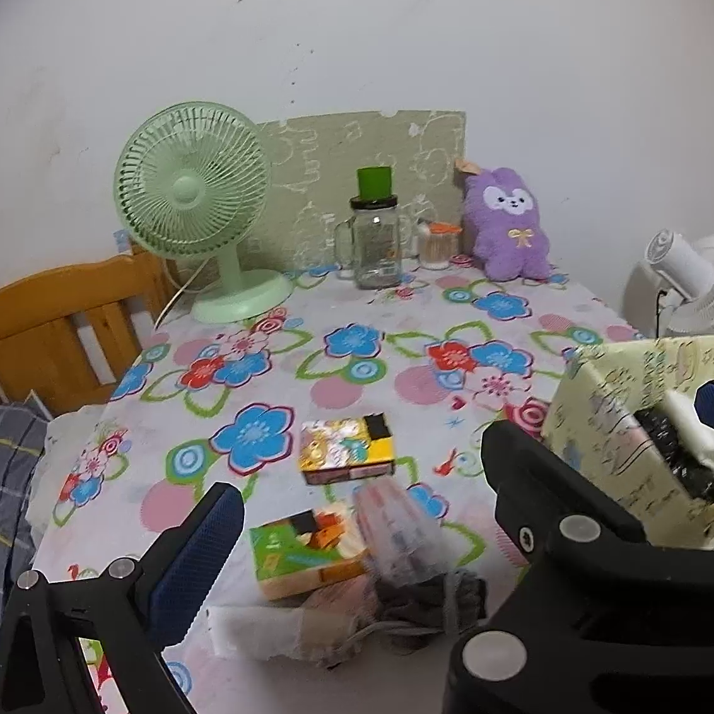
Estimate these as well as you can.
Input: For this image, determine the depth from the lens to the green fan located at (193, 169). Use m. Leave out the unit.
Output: 0.365
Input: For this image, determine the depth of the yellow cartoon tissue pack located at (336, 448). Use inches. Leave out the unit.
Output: 11.5
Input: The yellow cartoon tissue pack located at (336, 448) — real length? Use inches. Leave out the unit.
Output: 2.9
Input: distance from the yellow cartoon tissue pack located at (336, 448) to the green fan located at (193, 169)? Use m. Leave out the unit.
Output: 0.367
